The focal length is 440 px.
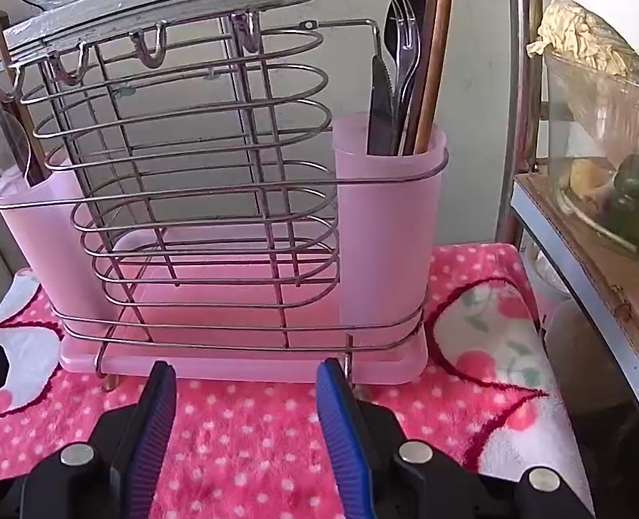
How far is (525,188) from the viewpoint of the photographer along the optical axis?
440 millimetres

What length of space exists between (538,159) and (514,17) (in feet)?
0.55

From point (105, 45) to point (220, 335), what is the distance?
0.77 m

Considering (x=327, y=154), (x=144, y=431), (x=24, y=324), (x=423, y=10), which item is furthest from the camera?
(x=327, y=154)

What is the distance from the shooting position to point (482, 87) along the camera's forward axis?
86.1 cm

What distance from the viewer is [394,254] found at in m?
0.23

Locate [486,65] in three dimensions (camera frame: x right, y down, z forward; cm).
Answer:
(37.0, -41.0, 83.1)

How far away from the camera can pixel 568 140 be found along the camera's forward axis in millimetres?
366

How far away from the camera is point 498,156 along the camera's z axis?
0.96 m

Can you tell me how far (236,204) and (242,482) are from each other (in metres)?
0.82

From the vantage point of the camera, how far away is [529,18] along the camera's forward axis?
365 millimetres

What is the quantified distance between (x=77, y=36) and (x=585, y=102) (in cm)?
89.3

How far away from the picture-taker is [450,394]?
0.28 metres

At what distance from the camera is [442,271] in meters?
0.37

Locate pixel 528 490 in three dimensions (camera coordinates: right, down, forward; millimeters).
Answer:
(42, 43, 69)

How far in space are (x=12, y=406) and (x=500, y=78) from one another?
1.01 m

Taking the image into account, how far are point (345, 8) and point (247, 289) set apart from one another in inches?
26.62

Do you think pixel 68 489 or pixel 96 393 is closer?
pixel 68 489

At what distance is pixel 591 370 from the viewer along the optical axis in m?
0.49

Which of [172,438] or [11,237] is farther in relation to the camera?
[11,237]

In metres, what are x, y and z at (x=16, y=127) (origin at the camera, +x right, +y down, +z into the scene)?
(-0.199, -0.091, 0.233)

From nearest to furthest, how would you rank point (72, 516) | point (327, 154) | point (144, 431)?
point (72, 516) → point (144, 431) → point (327, 154)

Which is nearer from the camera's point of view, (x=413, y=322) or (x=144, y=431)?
(x=144, y=431)
